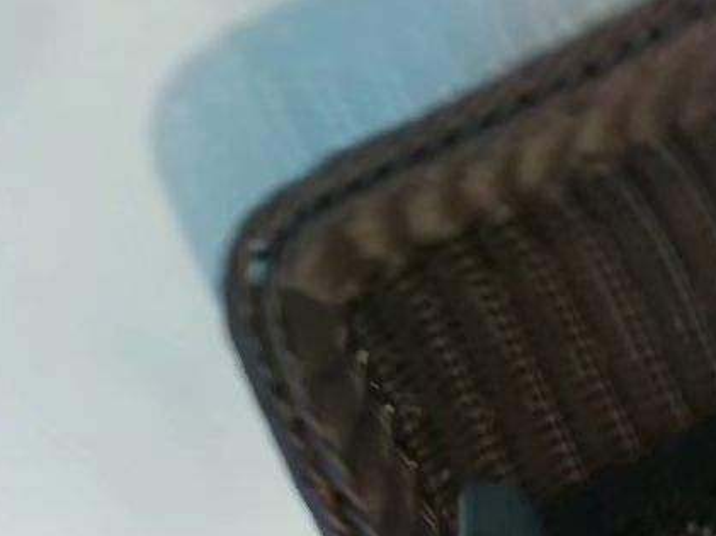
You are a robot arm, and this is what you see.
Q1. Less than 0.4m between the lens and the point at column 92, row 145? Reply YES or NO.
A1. YES

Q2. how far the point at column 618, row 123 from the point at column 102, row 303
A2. 0.150m

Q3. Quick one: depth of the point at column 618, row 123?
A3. 0.242m

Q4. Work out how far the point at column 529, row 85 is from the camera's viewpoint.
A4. 0.236m

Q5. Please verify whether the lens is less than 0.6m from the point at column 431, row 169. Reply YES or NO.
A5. YES

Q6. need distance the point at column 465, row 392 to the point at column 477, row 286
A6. 0.030m

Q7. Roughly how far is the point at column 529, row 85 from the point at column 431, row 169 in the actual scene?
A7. 0.035m

